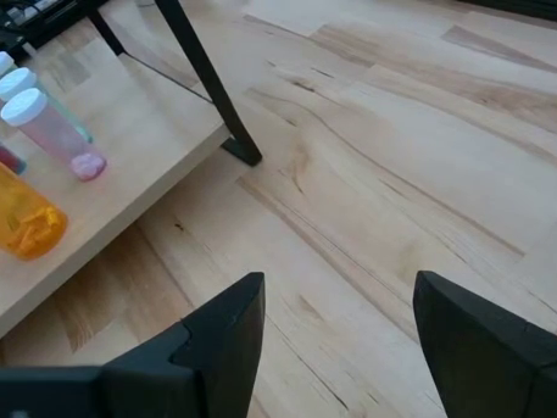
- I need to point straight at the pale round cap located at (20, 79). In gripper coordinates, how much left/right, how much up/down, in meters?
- left: 0.195 meters, up: 0.052 meters
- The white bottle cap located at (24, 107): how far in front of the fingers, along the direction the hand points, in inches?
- 5.8 inches
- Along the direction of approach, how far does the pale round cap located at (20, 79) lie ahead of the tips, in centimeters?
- 17.8 centimeters
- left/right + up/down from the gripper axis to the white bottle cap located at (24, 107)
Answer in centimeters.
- left: 17.6 centimeters, up: 3.6 centimeters
